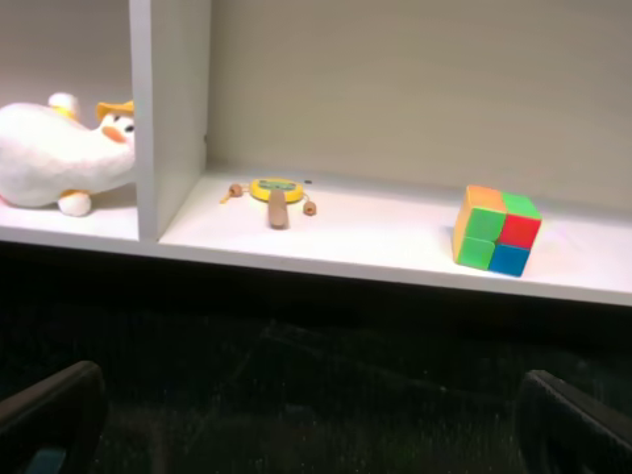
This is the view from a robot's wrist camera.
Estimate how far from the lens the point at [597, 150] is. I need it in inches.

20.0

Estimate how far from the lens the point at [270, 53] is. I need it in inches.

18.1

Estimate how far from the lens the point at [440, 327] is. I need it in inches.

17.4

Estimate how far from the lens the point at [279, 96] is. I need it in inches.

18.9

